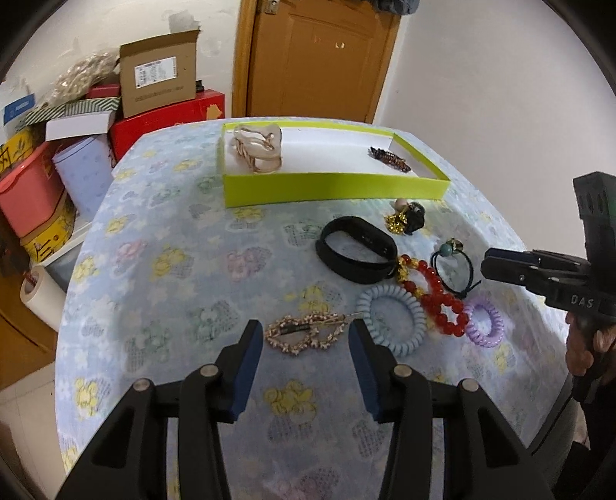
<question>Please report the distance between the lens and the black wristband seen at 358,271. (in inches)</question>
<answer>6.5</answer>
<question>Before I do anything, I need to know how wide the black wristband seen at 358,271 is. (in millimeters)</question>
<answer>66</answer>
